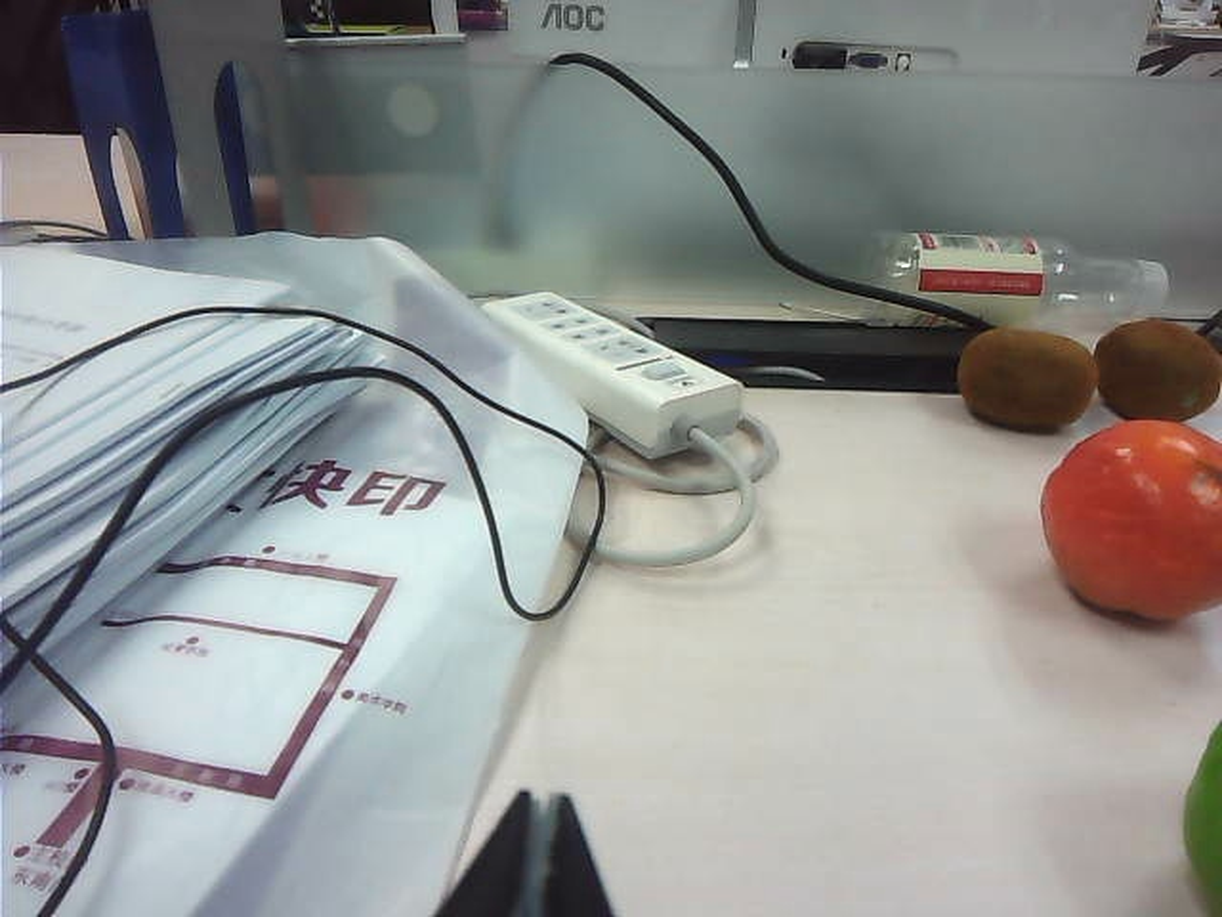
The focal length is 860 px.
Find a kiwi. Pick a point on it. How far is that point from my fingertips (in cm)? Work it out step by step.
Where the fingertips would meet: pixel (542, 808), depth ≈ 9.5 cm
Kiwi: pixel (1024, 381), depth ≈ 47.2 cm
Forward = object depth - fingertip depth = 47.2 - 9.5 = 37.7 cm
Right of the fingertips ≈ 22.4 cm
Down from the fingertips ≈ -8.1 cm
Straight-line distance = √(forward² + right² + down²) = √(37.7² + 22.4² + (-8.1)²) = 44.6 cm
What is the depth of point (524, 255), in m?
0.660
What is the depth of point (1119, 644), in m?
0.340
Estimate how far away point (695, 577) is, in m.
0.373
